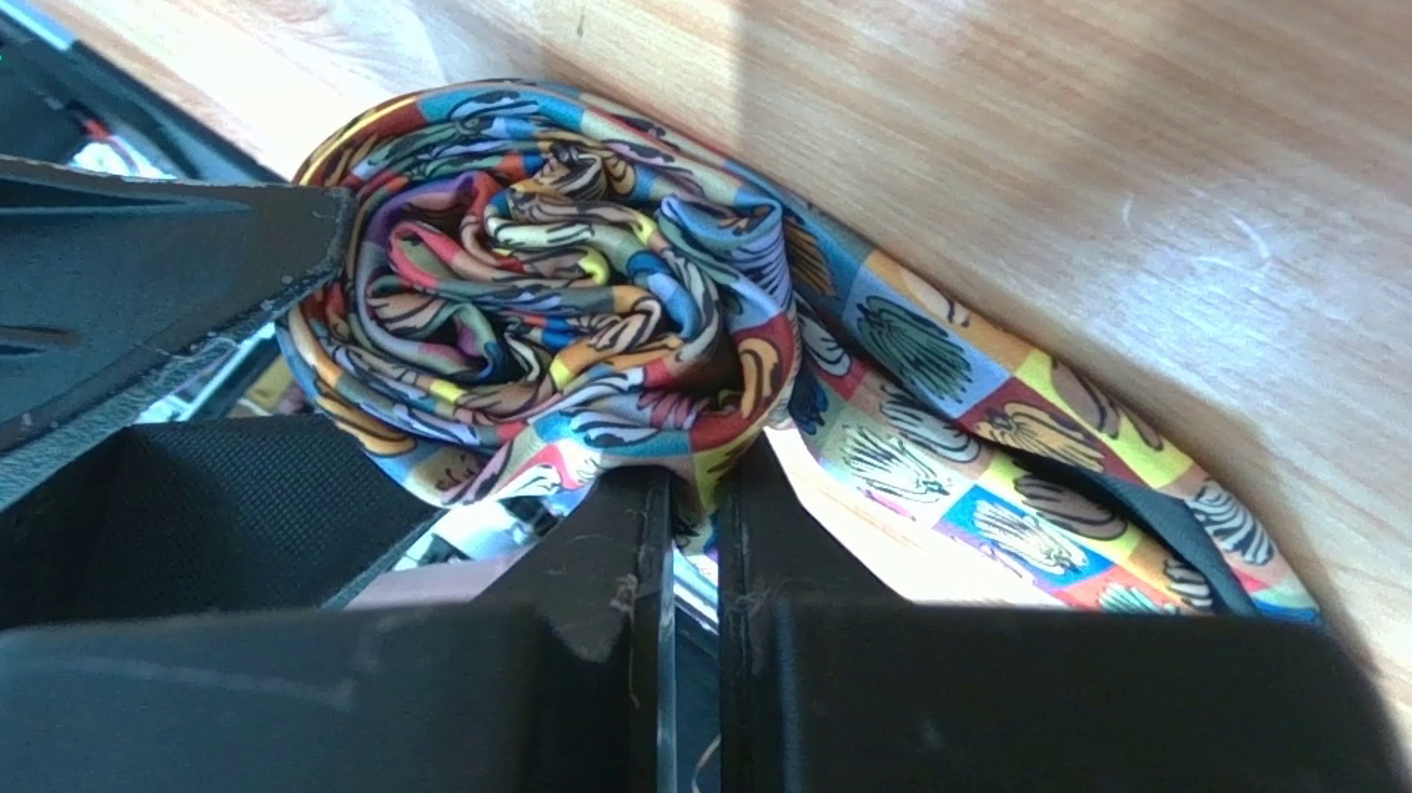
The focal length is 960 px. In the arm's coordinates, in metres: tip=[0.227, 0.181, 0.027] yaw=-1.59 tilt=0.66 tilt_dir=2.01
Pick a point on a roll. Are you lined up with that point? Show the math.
Roll: at (542, 287)
Going straight down, the gripper lands at: (785, 323)
Error right in the image ≈ -0.022 m
Error up in the image ≈ 0.034 m
Image right, in the arm's axes = (cos(yaw), sin(yaw)) = (cos(-1.59), sin(-1.59)) = (-0.019, -1.000)
Image up, in the arm's axes = (-sin(yaw), cos(yaw)) = (1.000, -0.019)
Move = error right × image right + error up × image up = -0.022 × (-0.019, -1.000) + 0.034 × (1.000, -0.019) = (0.034, 0.021) m
Target = tip + move = (0.227, 0.181) + (0.034, 0.021) = (0.261, 0.202) m
Distance to move = √(0.034² + 0.021²) = 0.040 m
Lined up (within 0.02 m)? 0.040 ≥ 0.02, so no
